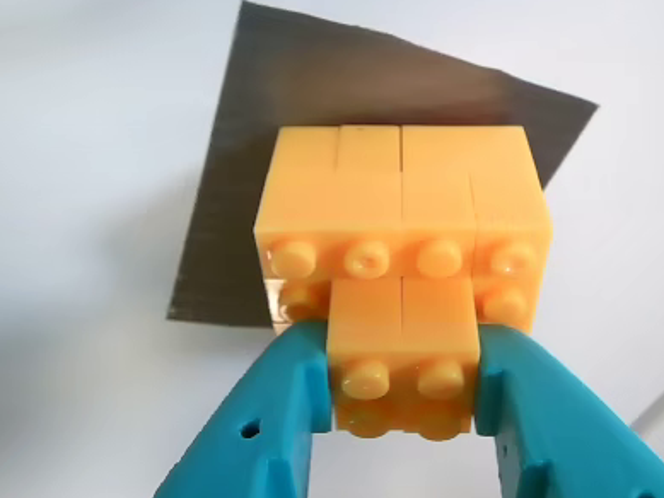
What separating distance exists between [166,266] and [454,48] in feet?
0.166

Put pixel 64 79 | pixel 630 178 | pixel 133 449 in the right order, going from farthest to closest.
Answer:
pixel 133 449 > pixel 630 178 > pixel 64 79

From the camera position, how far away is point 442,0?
0.238 feet

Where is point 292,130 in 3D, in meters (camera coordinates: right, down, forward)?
(-0.005, -0.015, 0.080)

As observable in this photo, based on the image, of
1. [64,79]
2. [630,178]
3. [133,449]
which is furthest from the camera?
[133,449]

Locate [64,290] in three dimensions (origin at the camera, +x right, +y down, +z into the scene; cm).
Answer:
(-3.9, 0.6, 9.4)

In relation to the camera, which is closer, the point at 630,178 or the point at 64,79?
the point at 64,79

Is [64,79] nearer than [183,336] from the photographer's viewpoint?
Yes

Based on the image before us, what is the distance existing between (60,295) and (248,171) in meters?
0.035

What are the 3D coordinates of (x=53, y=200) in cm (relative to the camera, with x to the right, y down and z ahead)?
(-3.6, -0.6, 8.3)

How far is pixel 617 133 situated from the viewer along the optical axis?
90 mm

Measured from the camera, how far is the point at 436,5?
2.86 inches

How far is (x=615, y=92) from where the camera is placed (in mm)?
85

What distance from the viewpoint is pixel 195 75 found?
7.4 cm

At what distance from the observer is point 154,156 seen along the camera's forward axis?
8.1 cm

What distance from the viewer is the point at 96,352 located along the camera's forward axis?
105 millimetres

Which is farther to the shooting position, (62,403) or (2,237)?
(62,403)

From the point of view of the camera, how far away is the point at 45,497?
132 mm

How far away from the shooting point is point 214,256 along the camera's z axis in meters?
0.094

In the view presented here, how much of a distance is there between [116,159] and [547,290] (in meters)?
0.074

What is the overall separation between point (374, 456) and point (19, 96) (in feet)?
0.343

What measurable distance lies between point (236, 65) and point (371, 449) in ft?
0.314

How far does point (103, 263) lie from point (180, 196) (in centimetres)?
1.6
